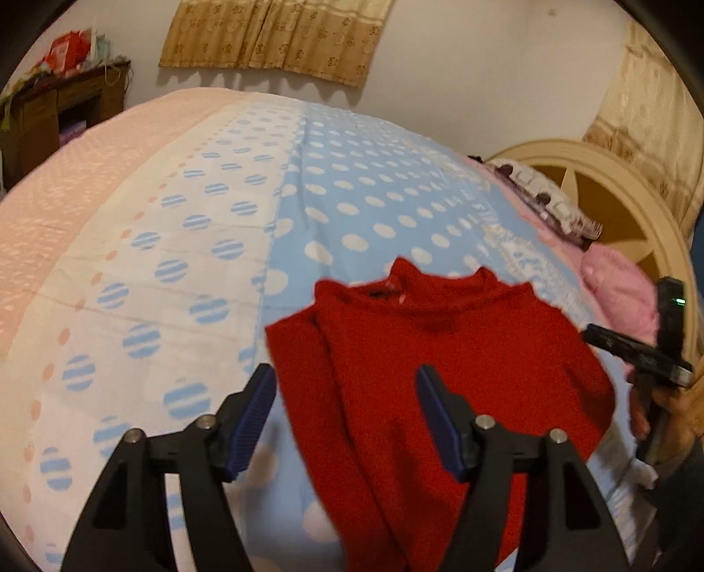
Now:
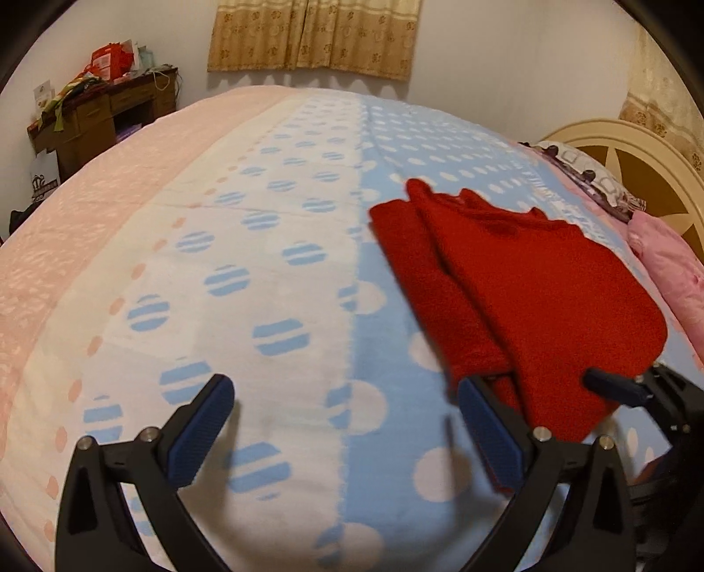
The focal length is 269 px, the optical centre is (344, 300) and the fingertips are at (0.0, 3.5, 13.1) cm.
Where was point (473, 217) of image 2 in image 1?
[401, 314]
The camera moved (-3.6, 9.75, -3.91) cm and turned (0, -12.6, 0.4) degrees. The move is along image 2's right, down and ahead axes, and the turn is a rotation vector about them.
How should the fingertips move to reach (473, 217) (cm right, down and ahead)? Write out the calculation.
Same point in image 1: (401, 314)
Lens distortion: too large to triangulate
Depth ~ 24.5 cm
Right of the camera ~ 13.3 cm
Down from the camera ~ -8.6 cm
Offset = (right, down, depth) - fingertips = (13.3, -8.6, 24.5) - (0.0, 3.5, 13.1) = (13.3, -12.1, 11.4) cm
If I closed now, would that point be between the fingertips? no
